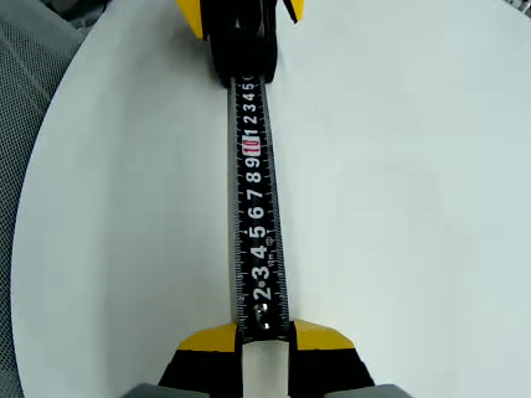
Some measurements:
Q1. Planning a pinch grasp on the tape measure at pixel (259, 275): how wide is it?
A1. 0.9 inches.

